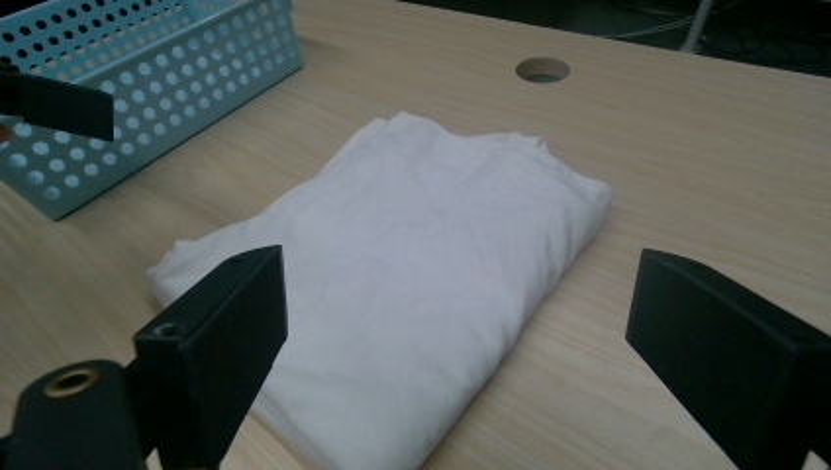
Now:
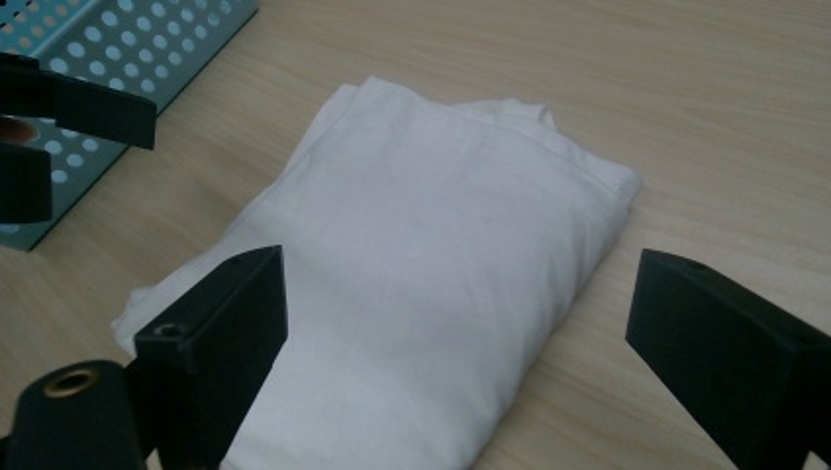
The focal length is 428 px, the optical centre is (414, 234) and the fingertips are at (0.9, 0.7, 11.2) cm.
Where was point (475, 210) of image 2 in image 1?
[485, 202]
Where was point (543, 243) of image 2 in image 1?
[542, 224]
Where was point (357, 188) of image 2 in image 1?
[386, 184]
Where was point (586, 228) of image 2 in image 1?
[574, 215]
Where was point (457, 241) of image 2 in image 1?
[470, 223]
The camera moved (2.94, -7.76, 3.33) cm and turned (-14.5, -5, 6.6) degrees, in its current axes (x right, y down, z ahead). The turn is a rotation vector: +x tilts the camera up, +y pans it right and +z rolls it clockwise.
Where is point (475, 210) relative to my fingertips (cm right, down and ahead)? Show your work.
Same point in image 1: (485, 202)
Lens distortion: small
Corrected for the turn = (485, 202) rotated by (14.5, 5, -6.6) degrees = (518, 76)
Disparity in y = 76 - 210 = -134 px
Pixels from centre = 76 - 234 = -158 px
Depth = (focal length × move down - pixels from centre × move ahead) / disparity = (428 × (-7.76) - (-158) × 3.33) / (-134) = (-3321.28 - (-526.14)) / (-134) = -2795.14 / (-134) = 20.9 cm
Right of the camera = (x - centre x) × depth / focal length = (475 - 414) × 20.9 / 428 = 3.0 cm
Down from the camera = (y - centre y) × depth / focal length = (210 - 234) × 20.9 / 428 = -1.2 cm
Offset = (right, down, depth) - fingertips = (3.0, -1.2, 20.9) - (0.9, 0.7, 11.2) = (2.1, -1.9, 9.7) cm
Would the fingertips close on that exact spot? no
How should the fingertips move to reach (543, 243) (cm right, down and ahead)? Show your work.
Same point in image 1: (542, 224)
Lens distortion: small
Corrected for the turn = (542, 224) rotated by (14.5, 5, -6.6) degrees = (582, 92)
Disparity in y = 92 - 243 = -151 px
Pixels from centre = 92 - 234 = -142 px
Depth = (focal length × move down - pixels from centre × move ahead) / disparity = (428 × (-7.76) - (-142) × 3.33) / (-151) = (-3321.28 - (-472.86)) / (-151) = -2848.42 / (-151) = 18.9 cm
Right of the camera = (x - centre x) × depth / focal length = (543 - 414) × 18.9 / 428 = 5.7 cm
Down from the camera = (y - centre y) × depth / focal length = (243 - 234) × 18.9 / 428 = 0.4 cm
Offset = (right, down, depth) - fingertips = (5.7, 0.4, 18.9) - (0.9, 0.7, 11.2) = (4.8, -0.3, 7.7) cm
Would the fingertips close on that exact spot? no
